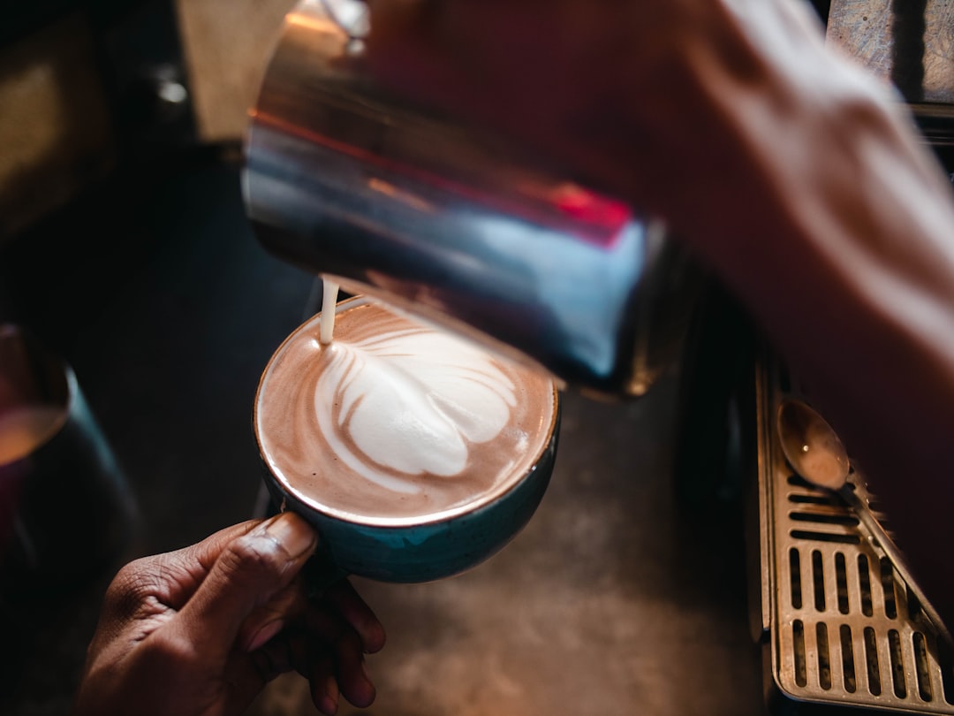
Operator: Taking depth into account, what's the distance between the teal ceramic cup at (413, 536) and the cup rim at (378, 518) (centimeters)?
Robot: roughly 1.4 centimeters
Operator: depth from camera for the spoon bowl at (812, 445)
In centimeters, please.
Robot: roughly 53.6 centimeters
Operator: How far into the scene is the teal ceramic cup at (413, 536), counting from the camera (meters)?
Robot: roughly 0.433 meters
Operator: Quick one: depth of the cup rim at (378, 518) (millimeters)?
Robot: roughly 437 millimeters
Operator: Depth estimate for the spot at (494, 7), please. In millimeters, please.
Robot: roughly 335 millimeters
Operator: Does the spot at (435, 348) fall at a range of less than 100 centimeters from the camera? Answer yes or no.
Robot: yes
